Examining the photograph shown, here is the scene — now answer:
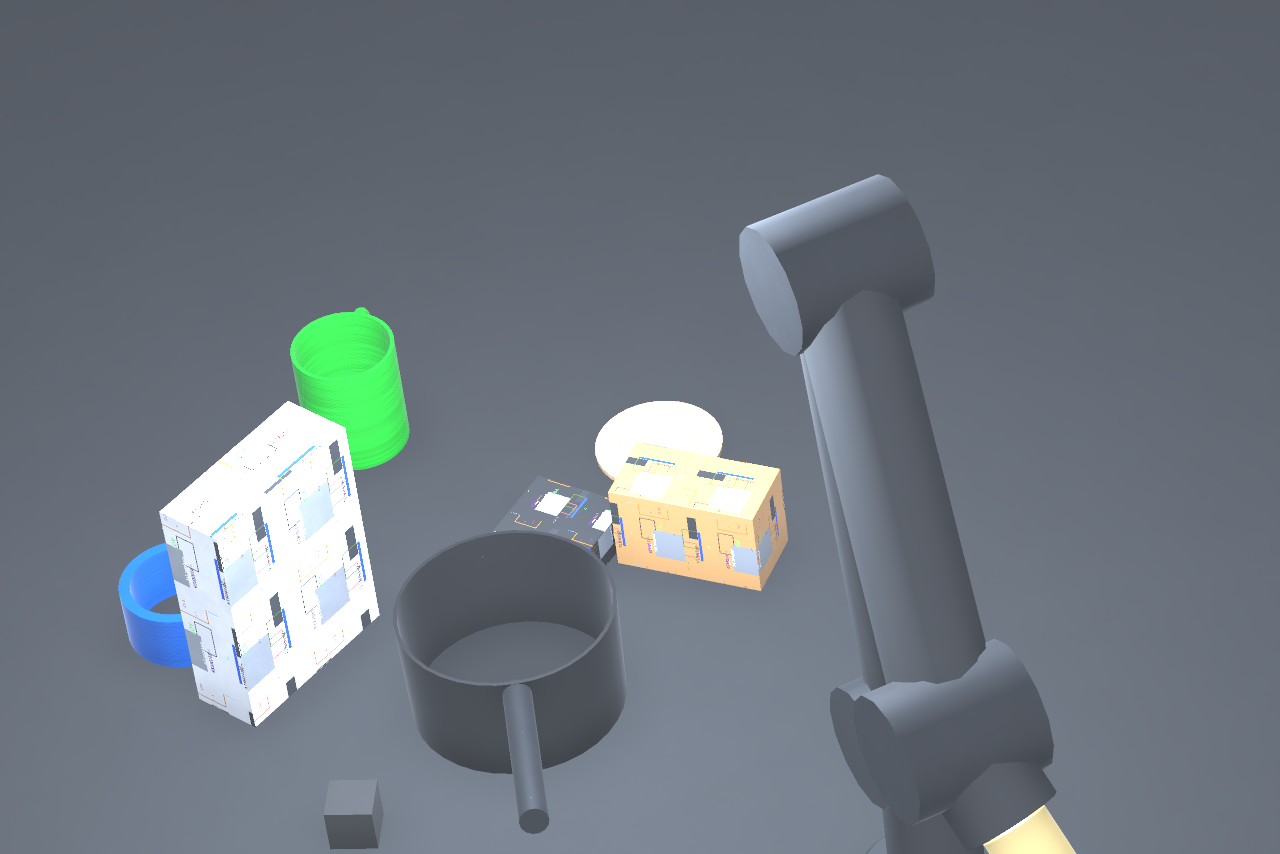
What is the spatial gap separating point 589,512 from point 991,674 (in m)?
0.776

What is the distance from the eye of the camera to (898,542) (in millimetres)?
3691

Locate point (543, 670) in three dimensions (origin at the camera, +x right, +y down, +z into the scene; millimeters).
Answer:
(-74, 186, 4310)

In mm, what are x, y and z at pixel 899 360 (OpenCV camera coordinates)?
(172, -44, 3722)

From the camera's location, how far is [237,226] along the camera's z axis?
4762 mm

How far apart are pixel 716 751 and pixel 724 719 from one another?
34 millimetres

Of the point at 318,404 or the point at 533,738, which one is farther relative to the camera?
the point at 318,404

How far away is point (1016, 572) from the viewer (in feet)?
14.252

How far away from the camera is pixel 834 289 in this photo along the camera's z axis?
146.24 inches

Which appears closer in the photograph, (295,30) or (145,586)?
(145,586)

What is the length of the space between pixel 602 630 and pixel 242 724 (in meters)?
0.284

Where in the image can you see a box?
[698, 516]

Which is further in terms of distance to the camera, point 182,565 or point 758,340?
point 758,340

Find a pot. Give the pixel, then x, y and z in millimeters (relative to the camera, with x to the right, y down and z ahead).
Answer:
[512, 656], at (-98, 176, 4325)

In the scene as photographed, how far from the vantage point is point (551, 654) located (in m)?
4.323

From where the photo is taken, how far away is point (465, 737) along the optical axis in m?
4.220

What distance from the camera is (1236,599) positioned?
4296 mm

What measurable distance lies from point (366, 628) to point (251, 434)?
0.207 m

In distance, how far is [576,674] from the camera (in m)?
4.190
